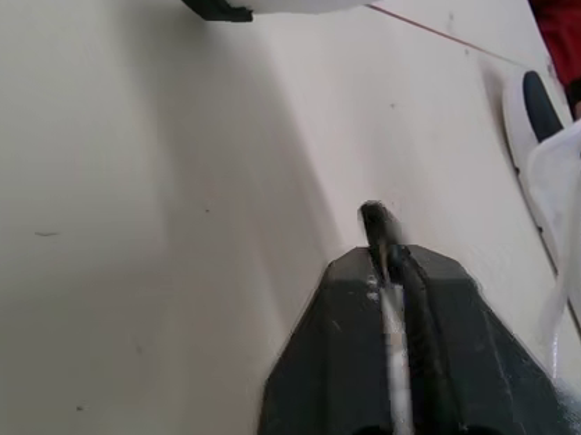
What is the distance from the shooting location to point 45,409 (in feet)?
0.28

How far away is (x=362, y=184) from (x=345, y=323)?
4.40 inches

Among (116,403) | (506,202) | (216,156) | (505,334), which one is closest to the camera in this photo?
(505,334)

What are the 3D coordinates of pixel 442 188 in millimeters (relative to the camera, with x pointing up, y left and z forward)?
(13, -66, 232)

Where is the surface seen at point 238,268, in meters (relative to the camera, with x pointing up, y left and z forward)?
(-0.012, 0.012, 0.124)

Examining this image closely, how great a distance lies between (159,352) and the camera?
3.99 inches

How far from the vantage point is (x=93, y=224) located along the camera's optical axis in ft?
0.33

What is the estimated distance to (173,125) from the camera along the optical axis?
4.85 inches

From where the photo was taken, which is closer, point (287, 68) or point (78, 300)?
point (78, 300)

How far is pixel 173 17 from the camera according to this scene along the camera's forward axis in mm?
135

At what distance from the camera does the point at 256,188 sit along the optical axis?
13.8 centimetres

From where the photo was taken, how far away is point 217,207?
4.93 inches

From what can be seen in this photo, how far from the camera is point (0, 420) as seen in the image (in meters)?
0.08

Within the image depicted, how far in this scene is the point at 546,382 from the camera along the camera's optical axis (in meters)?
0.06

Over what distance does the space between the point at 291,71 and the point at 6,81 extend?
88 millimetres

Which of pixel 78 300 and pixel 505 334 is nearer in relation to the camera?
pixel 505 334

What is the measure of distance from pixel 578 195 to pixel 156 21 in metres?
0.10

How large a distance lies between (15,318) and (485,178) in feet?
0.82

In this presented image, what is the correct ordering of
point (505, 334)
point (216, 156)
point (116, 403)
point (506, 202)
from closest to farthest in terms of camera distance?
1. point (505, 334)
2. point (116, 403)
3. point (216, 156)
4. point (506, 202)

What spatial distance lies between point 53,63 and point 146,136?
22 millimetres

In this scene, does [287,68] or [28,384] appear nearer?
[28,384]

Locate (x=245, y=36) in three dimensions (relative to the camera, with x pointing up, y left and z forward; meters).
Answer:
(0.051, 0.013, 0.155)
